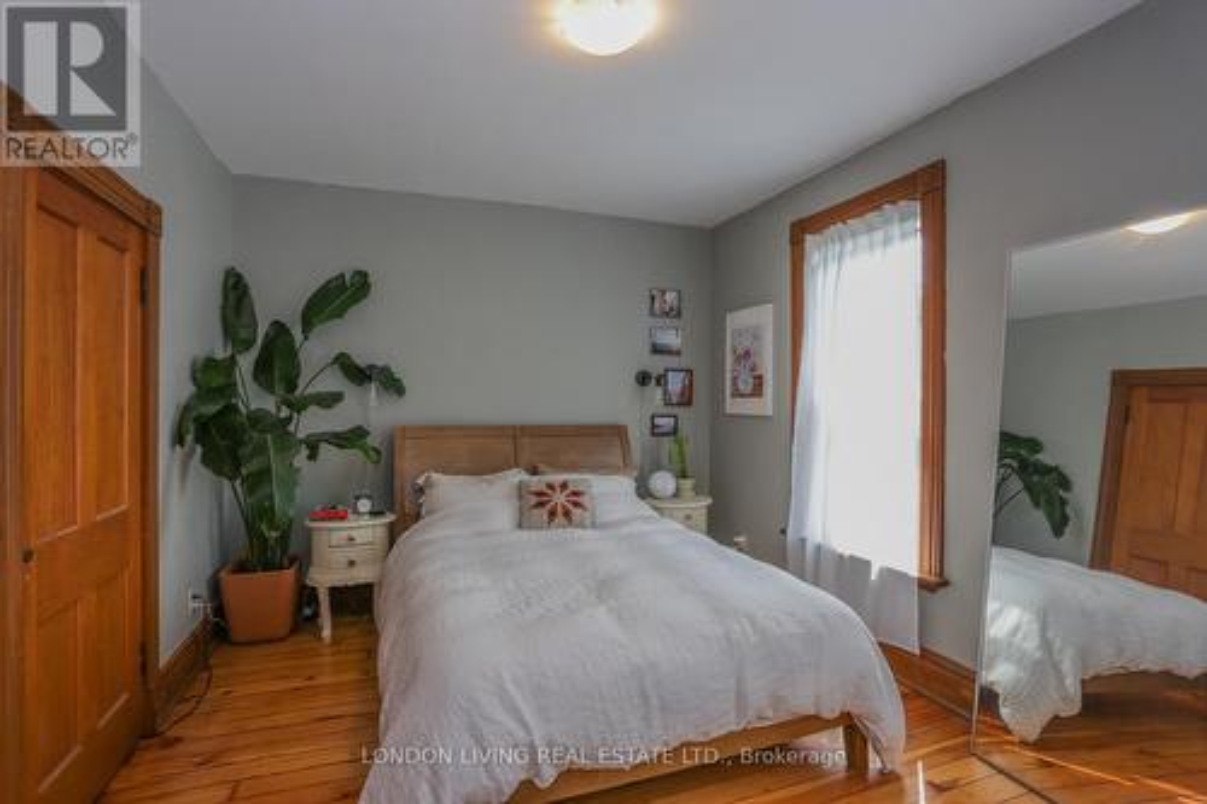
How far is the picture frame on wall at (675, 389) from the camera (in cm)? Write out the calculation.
Edge pixels: (677, 367), (677, 407)
True size: about 29.6 cm
Apparent size = 407 - 367 = 40 px
Focal length: about 570 px
Depth = focal length * true size / apparent size = 570 * 29.6 / 40 = 421.8 cm
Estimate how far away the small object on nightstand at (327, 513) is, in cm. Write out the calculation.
Edge pixels: (308, 514), (350, 512)
True size: about 23.4 cm
Apparent size = sqrt((350 - 308)^2 + (514 - 512)^2) = 42 px
Depth = focal length * true size / apparent size = 570 * 23.4 / 42 = 317.6 cm
